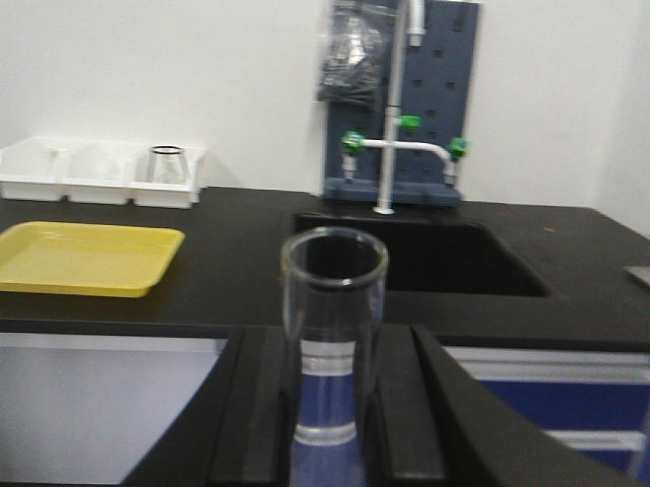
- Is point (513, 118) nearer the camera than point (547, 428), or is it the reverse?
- point (547, 428)
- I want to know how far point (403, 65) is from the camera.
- 1.344 m
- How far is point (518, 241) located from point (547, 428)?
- 0.462 m
